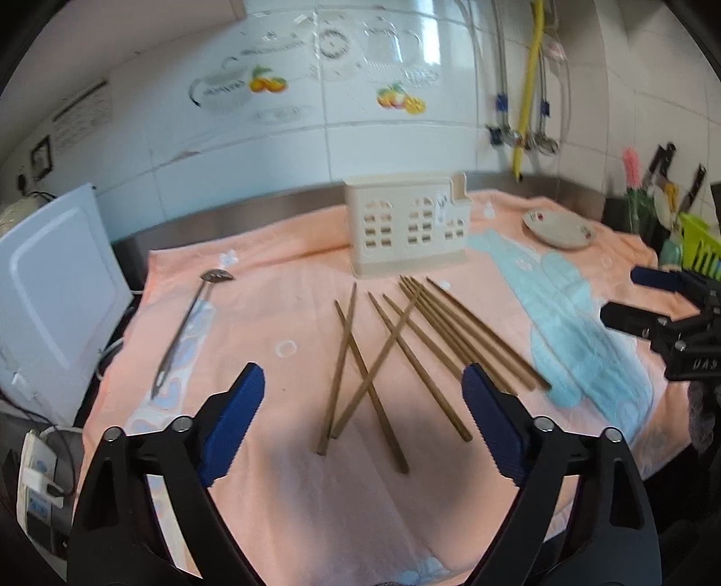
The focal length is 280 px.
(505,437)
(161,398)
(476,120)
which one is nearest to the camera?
(505,437)

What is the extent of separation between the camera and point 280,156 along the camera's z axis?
1.419ft

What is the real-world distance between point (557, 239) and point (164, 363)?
725mm

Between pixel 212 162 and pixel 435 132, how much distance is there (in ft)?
1.411

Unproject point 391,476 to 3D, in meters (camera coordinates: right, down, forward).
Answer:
(0.022, 0.144, 0.181)

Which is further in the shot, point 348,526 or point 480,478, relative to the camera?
point 480,478

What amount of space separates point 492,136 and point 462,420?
58.5cm

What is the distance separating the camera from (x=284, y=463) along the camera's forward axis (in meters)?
0.191

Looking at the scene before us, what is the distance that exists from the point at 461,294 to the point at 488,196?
321 mm

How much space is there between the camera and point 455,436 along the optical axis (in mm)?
205

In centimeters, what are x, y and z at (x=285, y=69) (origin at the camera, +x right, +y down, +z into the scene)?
(-13.2, -37.6, 34.5)

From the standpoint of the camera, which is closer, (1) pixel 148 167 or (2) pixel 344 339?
(2) pixel 344 339

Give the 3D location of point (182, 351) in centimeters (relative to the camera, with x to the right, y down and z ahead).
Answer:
(-22.3, 7.4, 28.4)

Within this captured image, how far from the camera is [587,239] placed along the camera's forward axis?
1.524 feet

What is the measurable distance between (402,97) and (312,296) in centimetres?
40.1

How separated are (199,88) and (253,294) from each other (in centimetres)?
37.6

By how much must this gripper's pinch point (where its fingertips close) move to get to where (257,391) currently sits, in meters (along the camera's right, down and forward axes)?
(-0.043, 0.006, -0.029)

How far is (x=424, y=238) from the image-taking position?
1.308ft

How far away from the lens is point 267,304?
14.65 inches

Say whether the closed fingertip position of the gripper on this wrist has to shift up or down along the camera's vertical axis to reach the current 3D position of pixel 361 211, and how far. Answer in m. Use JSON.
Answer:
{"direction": "up", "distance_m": 0.141}

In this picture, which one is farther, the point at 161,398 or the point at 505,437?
the point at 161,398

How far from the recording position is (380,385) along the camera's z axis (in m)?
0.257

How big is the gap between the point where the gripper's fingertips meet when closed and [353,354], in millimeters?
166

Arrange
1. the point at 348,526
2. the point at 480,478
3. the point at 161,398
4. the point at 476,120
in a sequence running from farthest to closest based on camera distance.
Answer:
the point at 476,120, the point at 161,398, the point at 480,478, the point at 348,526

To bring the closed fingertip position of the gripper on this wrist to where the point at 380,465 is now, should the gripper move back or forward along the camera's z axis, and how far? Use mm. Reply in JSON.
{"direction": "forward", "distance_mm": 59}

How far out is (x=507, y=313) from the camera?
33.0 centimetres

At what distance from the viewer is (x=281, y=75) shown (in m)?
0.349
